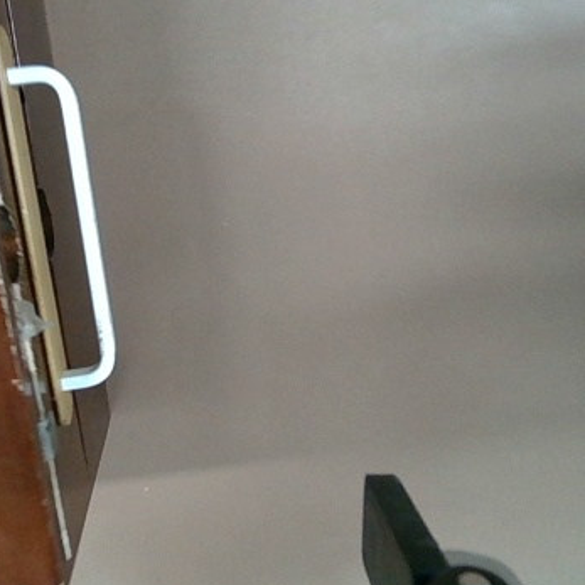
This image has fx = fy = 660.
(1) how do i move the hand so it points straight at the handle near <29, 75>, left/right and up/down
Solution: Left by 7.8 centimetres, then up by 13.9 centimetres
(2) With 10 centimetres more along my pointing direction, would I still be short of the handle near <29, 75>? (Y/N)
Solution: Y
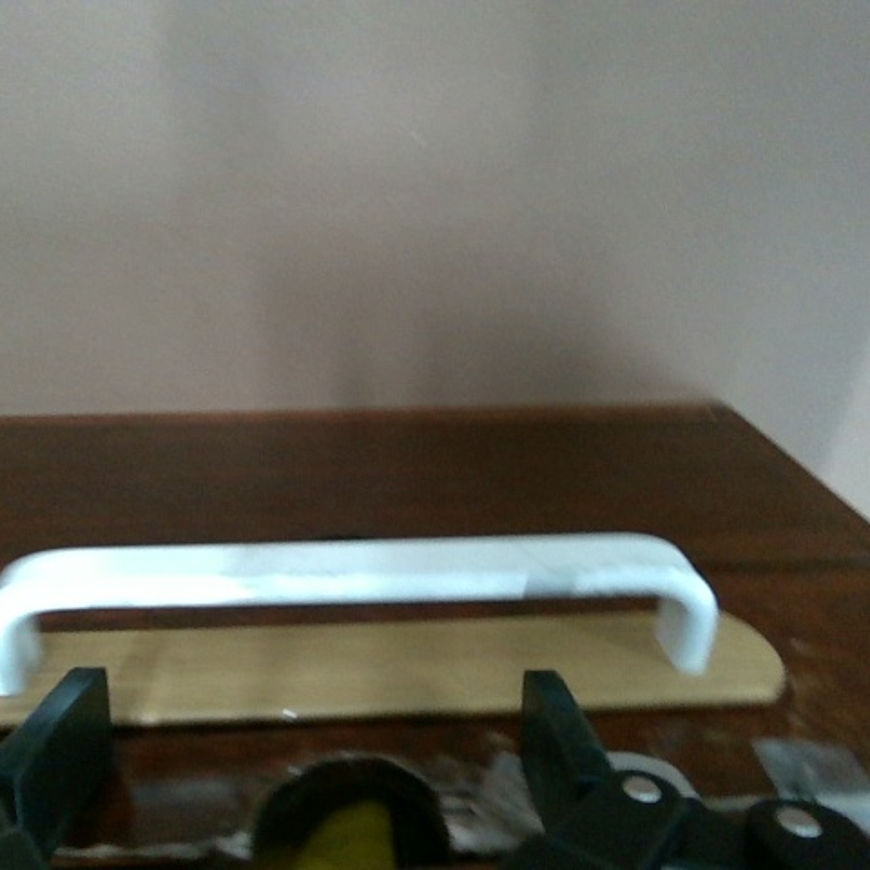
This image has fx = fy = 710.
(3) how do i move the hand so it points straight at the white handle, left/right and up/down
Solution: Right by 4.7 centimetres, then up by 3.6 centimetres
